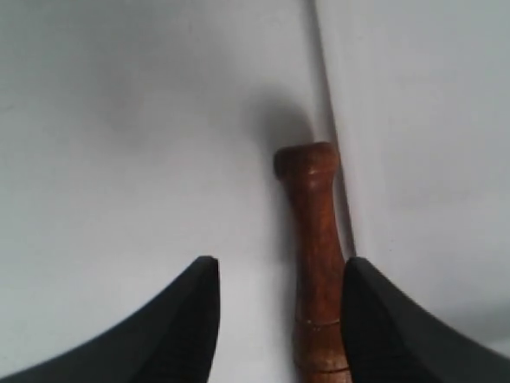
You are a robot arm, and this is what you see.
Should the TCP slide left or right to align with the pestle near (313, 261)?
Easy: right.
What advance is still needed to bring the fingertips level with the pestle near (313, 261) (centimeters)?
4 centimeters along the approach axis.
